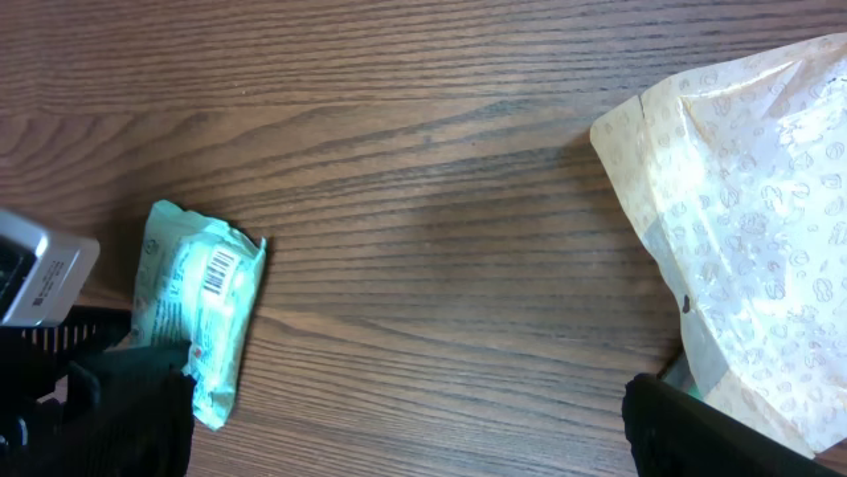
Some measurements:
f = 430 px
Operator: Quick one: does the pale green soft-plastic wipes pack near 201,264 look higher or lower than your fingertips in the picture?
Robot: higher
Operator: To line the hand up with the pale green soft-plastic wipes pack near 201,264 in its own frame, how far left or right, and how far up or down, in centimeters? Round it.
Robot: left by 13 and down by 5
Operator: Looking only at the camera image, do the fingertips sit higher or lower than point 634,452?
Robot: higher
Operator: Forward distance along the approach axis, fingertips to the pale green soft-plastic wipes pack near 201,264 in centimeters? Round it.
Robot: 15
